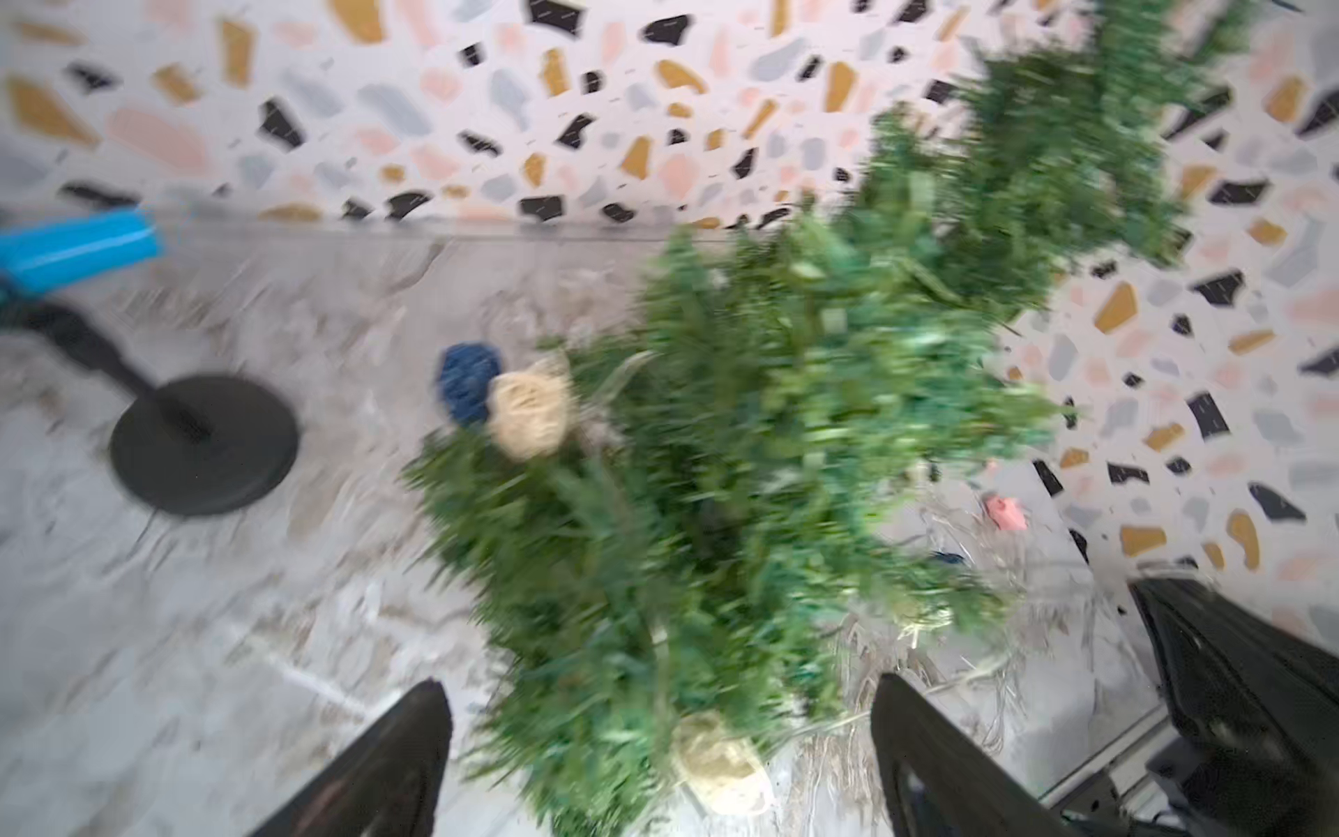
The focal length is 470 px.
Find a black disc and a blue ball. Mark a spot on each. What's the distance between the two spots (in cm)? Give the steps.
Black disc: pixel (211, 475), depth ~ 35.6 cm
Blue ball: pixel (471, 361), depth ~ 18.1 cm
Offset in the image plane ~ 27.4 cm
Depth offset = 35.6 - 18.1 = 17.5 cm
Total distance = sqrt(offset in the image plane**2 + depth offset**2) = sqrt(27.4**2 + 17.5**2) = 32.5 cm
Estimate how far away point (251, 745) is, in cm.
32.0
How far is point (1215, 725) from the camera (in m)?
0.21
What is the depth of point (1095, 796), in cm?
50.3
